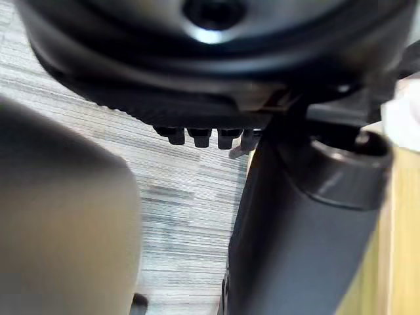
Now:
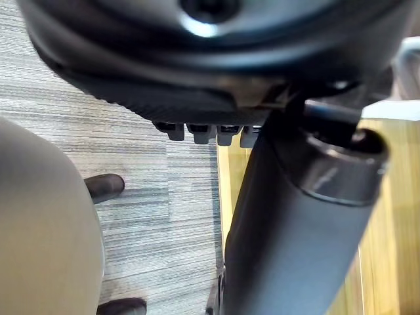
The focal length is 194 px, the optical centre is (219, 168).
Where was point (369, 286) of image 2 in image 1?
[394, 305]
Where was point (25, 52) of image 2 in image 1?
hidden
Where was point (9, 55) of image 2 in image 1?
hidden
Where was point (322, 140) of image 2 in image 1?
on the gripper
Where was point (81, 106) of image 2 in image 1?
hidden
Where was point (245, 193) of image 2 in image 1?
on the gripper
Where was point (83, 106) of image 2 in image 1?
hidden
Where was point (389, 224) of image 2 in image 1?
out of view
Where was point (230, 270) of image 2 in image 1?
on the gripper
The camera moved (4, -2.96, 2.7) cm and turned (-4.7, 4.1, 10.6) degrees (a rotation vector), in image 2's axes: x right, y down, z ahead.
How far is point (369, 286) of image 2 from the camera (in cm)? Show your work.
Same point in image 1: (394, 305)
Lens distortion: too large to triangulate
Estimated depth ≈ 20.2 cm
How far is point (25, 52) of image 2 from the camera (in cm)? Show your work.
Same point in image 1: hidden, so can't triangulate
Estimated depth ≈ 43.6 cm
